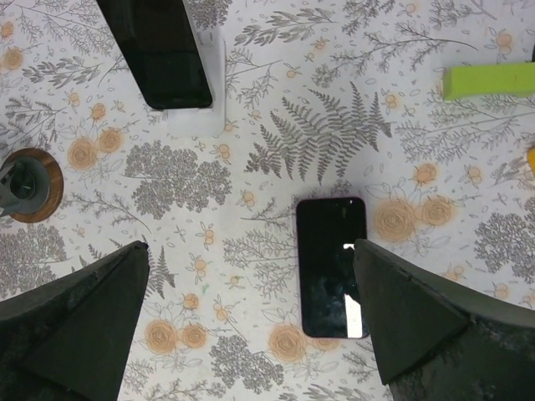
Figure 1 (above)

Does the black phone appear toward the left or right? Left.
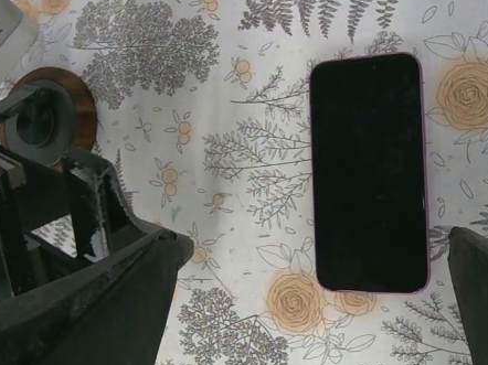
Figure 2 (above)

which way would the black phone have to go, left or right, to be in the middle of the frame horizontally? Left.
